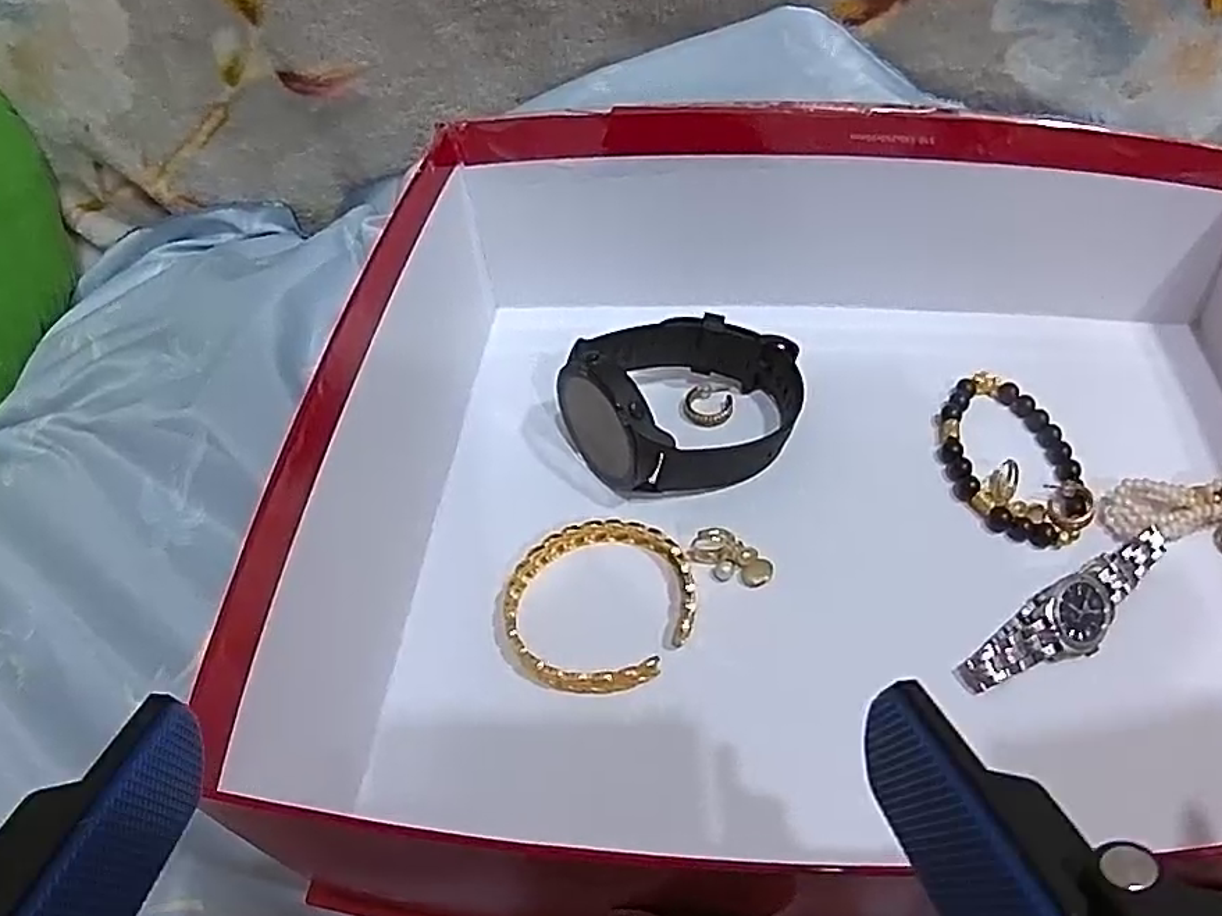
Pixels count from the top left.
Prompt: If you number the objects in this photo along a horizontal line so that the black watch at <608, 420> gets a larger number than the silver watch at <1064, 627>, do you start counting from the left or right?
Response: right

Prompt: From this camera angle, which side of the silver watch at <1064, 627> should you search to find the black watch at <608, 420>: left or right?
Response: left

